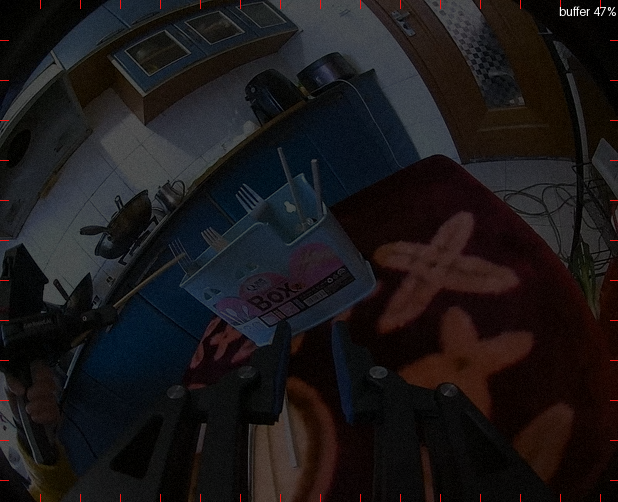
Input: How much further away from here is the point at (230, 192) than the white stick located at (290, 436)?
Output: 21.7 inches
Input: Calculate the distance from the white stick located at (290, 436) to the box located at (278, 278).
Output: 6.2 inches
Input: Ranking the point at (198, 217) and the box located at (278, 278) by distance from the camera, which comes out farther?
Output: the point at (198, 217)
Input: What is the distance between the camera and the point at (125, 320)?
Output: 22.0 inches
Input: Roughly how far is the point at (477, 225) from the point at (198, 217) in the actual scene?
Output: 28.3 inches
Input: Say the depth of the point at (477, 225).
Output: 8.5 inches
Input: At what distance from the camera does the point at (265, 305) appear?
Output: 10.4 inches
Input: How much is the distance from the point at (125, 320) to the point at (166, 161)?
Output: 33.6 inches
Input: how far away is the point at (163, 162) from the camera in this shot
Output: 38.3 inches
